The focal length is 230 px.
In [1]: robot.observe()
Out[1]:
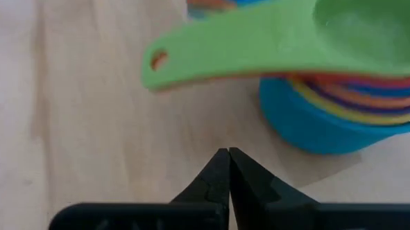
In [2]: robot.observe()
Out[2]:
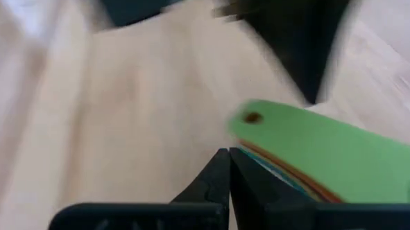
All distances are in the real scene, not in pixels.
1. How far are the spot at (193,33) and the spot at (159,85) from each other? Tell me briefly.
Straight line: 9.0 cm.
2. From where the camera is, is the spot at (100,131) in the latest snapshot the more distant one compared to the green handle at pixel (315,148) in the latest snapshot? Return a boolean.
True
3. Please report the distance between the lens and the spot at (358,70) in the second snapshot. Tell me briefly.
Looks like 22.3 cm.
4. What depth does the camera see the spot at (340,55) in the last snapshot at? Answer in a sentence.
The camera is 23.8 cm from the spot at (340,55) in the last snapshot.
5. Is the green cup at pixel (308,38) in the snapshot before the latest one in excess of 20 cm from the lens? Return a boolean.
False
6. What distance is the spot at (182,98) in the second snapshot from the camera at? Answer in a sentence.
I'd estimate 20.6 cm.
